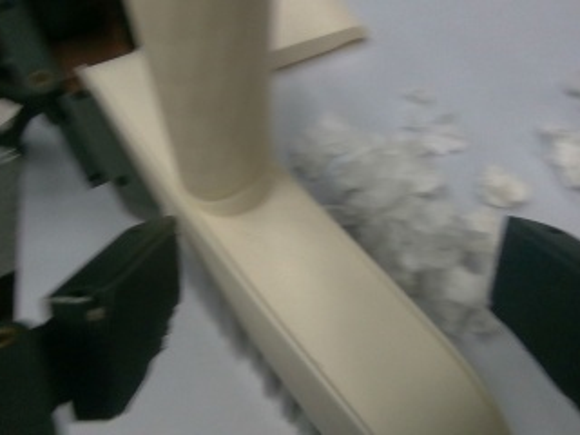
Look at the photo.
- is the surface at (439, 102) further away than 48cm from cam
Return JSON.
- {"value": false}
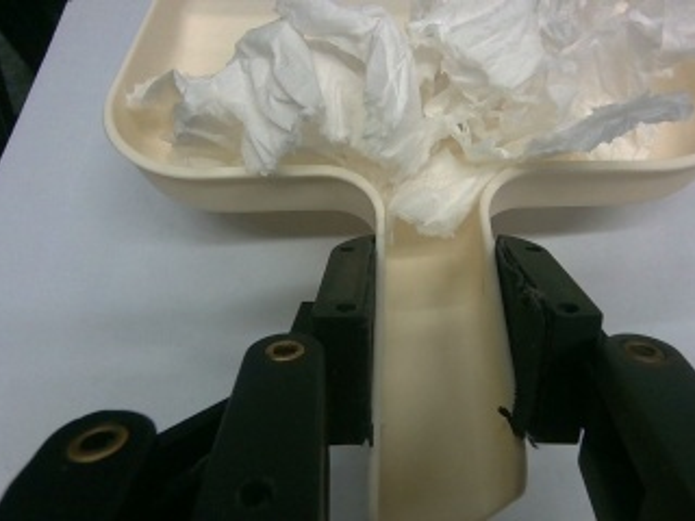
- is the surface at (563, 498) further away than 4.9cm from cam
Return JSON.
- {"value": true}
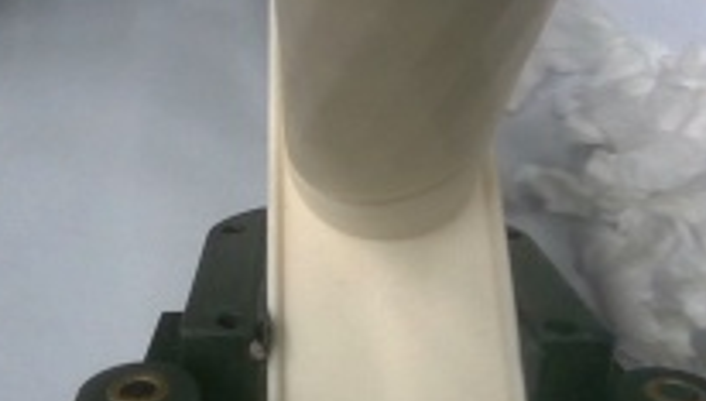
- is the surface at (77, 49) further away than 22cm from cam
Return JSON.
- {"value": true}
